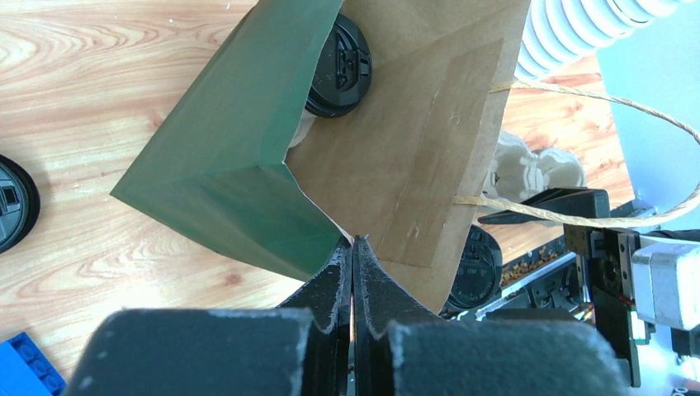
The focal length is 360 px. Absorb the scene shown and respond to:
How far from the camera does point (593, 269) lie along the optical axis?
0.296 m

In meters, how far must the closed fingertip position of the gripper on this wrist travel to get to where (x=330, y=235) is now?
0.015

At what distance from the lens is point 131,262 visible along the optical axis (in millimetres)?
336

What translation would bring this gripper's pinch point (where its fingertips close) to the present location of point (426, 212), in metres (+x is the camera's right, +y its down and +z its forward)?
(0.038, -0.012, 0.040)

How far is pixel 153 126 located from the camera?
1.174 ft

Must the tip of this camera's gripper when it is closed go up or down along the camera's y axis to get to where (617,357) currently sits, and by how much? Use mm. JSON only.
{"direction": "down", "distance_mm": 99}

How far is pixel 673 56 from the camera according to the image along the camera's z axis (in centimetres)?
62.5

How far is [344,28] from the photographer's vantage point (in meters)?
0.278

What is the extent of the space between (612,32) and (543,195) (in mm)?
171

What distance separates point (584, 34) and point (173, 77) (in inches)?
16.46

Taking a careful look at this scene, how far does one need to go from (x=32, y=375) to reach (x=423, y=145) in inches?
13.50

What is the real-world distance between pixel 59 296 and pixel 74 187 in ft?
0.320

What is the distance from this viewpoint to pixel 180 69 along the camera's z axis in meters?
0.372

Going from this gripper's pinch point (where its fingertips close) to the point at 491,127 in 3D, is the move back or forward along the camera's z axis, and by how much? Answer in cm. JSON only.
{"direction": "forward", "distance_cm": 3.6}

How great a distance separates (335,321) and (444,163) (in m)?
0.146

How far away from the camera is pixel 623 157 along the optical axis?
29.17 inches

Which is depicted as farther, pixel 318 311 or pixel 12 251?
pixel 12 251

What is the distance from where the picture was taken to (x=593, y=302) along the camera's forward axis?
0.966 ft

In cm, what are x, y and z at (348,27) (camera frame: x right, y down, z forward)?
(-0.6, -13.7, 28.1)

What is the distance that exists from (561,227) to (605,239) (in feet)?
1.145

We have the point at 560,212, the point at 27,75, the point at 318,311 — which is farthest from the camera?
the point at 27,75

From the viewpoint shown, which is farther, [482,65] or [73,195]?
[73,195]

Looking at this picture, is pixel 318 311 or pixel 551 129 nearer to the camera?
pixel 318 311

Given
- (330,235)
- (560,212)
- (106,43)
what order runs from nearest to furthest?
(330,235), (560,212), (106,43)

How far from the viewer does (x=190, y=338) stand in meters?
0.032

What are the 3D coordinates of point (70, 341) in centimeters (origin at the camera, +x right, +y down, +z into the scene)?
(-25.2, 12.4, 31.1)

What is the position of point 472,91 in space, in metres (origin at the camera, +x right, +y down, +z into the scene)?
(0.066, -0.063, 0.203)
